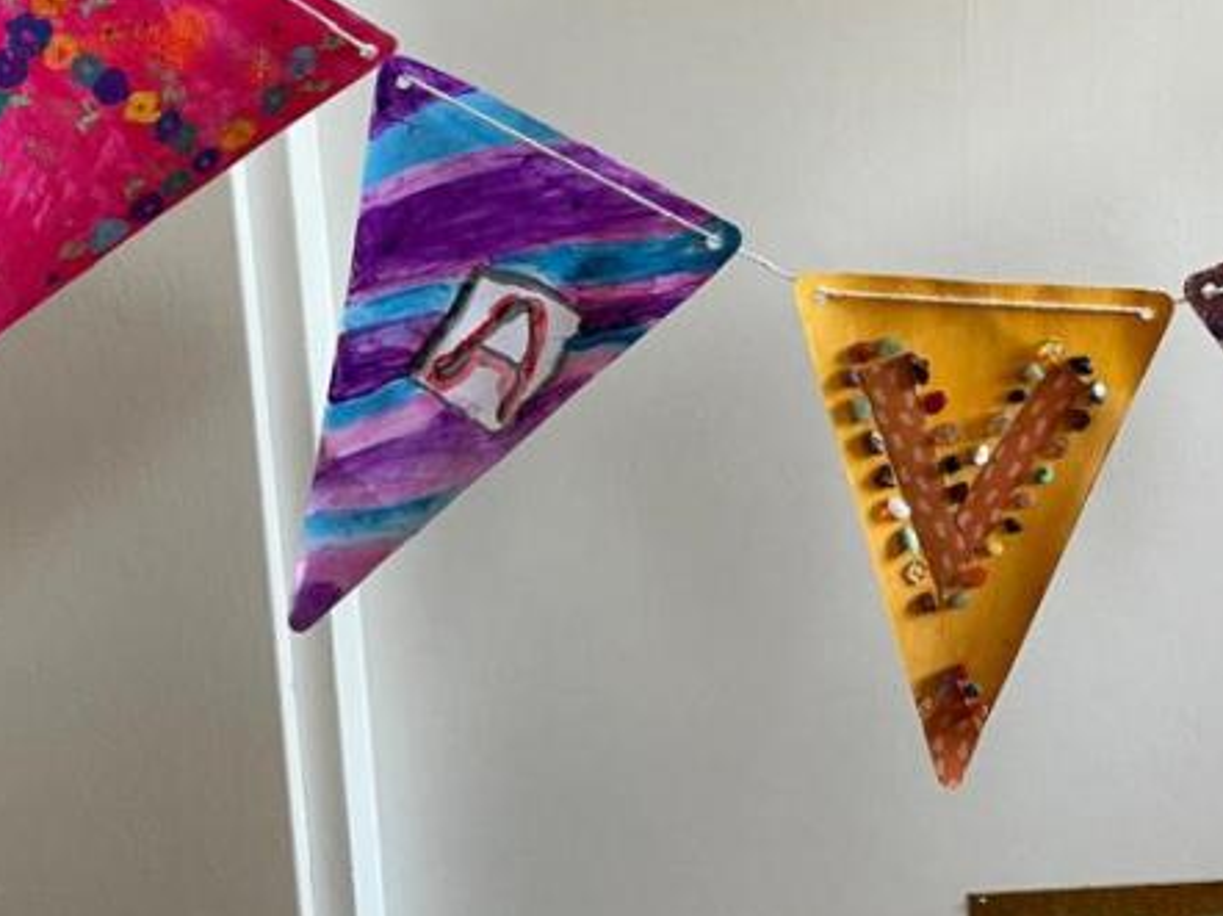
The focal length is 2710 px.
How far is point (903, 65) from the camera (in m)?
1.708
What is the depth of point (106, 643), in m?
1.639
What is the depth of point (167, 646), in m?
1.643
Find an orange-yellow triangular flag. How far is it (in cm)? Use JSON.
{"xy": [969, 458], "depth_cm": 150.4}
